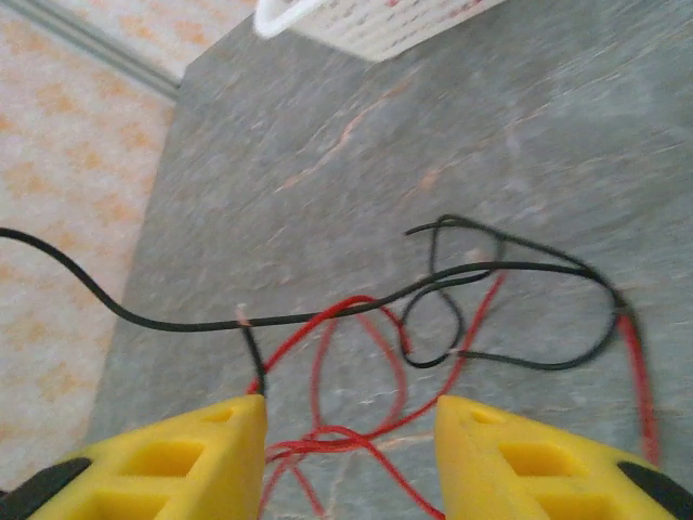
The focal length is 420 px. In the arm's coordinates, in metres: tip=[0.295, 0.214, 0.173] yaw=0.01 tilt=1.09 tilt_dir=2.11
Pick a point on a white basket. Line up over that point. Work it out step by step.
White basket: pixel (374, 29)
Where the gripper would land: (582, 428)
Offset right in the image ≈ -0.071 m
Offset up in the image ≈ 0.277 m
Image right, in the arm's axes = (cos(yaw), sin(yaw)) = (cos(0.01), sin(0.01)) = (1.000, 0.010)
Image up, in the arm's axes = (-sin(yaw), cos(yaw)) = (-0.010, 1.000)
Move = offset right × image right + offset up × image up = -0.071 × (1.000, 0.010) + 0.277 × (-0.010, 1.000) = (-0.074, 0.276) m
New position = tip + move = (0.295, 0.214) + (-0.074, 0.276) = (0.221, 0.490) m
Distance to move = √((-0.074)² + 0.276²) = 0.286 m
Lined up before the move (within 0.02 m)? 0.286 ≥ 0.02, so no
